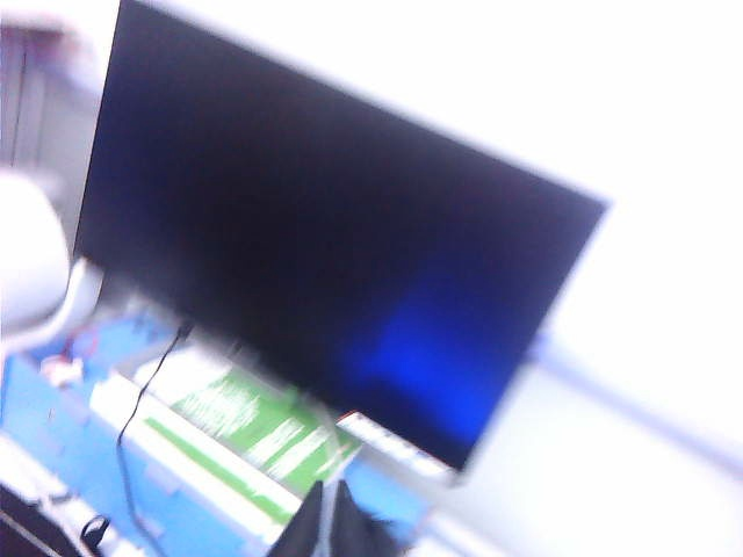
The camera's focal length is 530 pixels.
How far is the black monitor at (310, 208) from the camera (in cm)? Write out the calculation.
Physical span ≈ 29.1 cm
Edges: (243, 344), (365, 101)
Span in the image = √((365 - 243)² + (344 - 101)²) = 272 px
Distance = focal length × physical span / span in the image = 530 × 29.1 / 272 = 56.7 cm
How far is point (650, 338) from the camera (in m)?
0.528
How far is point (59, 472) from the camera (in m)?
0.594
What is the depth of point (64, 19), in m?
0.763
